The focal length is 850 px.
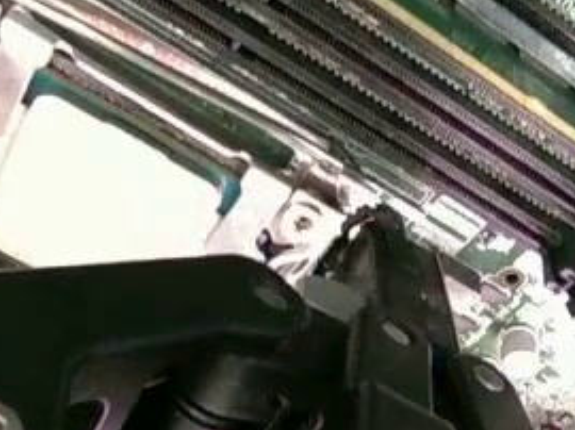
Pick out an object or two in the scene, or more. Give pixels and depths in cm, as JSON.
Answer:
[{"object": "cpu", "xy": [105, 177], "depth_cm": 16.6}]

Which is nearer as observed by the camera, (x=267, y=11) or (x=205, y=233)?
(x=267, y=11)

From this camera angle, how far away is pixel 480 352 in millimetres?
189

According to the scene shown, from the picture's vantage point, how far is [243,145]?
0.537 feet

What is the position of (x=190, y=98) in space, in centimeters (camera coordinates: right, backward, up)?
(-1.8, -15.9, 2.1)

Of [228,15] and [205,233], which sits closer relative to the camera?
[228,15]

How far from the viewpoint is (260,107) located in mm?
159

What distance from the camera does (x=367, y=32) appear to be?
0.486 feet

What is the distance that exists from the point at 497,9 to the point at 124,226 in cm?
8.5

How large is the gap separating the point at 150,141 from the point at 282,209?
2.8 cm

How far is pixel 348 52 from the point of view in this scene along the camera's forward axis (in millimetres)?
149

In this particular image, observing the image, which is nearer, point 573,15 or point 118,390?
point 118,390

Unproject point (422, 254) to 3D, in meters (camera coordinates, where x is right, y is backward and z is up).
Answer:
(0.026, -0.159, -0.008)

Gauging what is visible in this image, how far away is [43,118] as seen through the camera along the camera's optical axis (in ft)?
0.527

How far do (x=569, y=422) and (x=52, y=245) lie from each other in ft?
0.417

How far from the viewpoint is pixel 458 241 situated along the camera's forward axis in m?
0.173

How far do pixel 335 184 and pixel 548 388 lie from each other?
7.5cm

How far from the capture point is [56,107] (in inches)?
6.25
